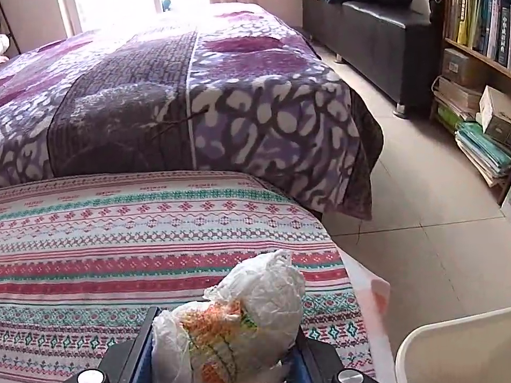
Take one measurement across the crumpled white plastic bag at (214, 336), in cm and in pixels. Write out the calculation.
Actual span ~ 4.2 cm
Edges: (153, 333), (294, 342)
Span in pixels = sqrt((294 - 153)**2 + (342 - 333)**2) = 141 px
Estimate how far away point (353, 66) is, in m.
1.38
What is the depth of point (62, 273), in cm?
36.3
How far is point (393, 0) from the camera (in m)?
1.20
